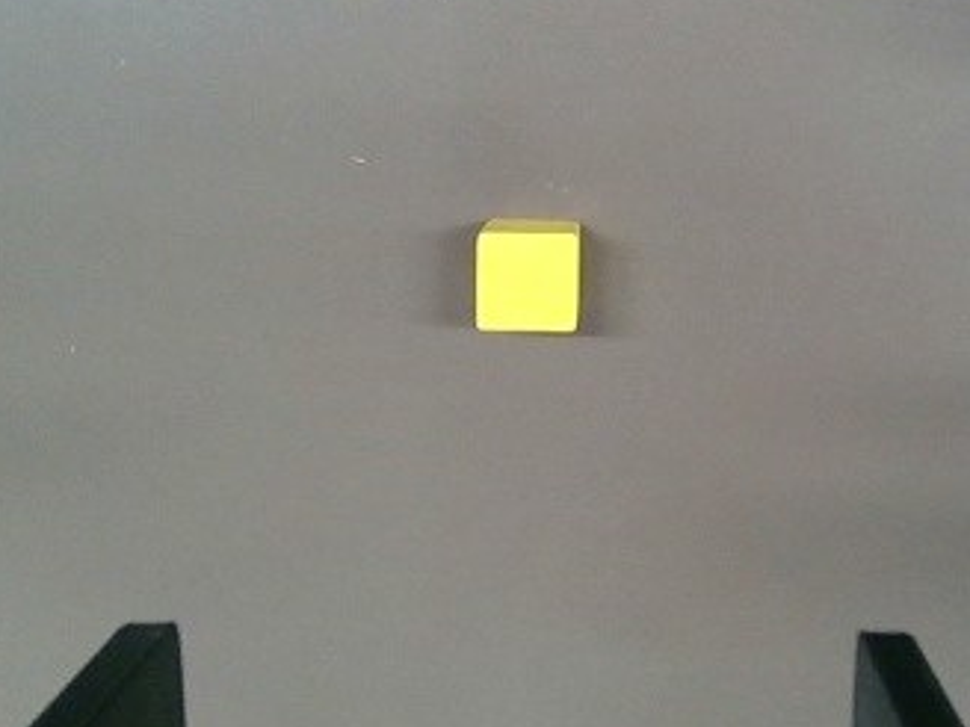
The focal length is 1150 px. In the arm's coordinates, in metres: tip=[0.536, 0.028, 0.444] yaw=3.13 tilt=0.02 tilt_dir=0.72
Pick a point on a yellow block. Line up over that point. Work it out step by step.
Yellow block: pixel (527, 276)
Spot straight below the gripper: (585, 250)
Gap right in the picture ≈ -0.027 m
Gap up in the picture ≈ -0.006 m
Picture right, in the arm's axes = (cos(yaw), sin(yaw)) = (cos(3.13), sin(3.13)) = (-1.000, 0.012)
Picture up, in the arm's axes = (-sin(yaw), cos(yaw)) = (-0.012, -1.000)
Move = gap right × picture right + gap up × picture up = -0.027 × (-1.000, 0.012) + (-0.006) × (-0.012, -1.000) = (0.027, 0.006) m
New position = tip + move = (0.536, 0.028) + (0.027, 0.006) = (0.563, 0.034) m
Length of the move = √(0.027² + 0.006²) = 0.028 m
Already lined up (within 0.02 m)? 0.028 ≥ 0.02, so no
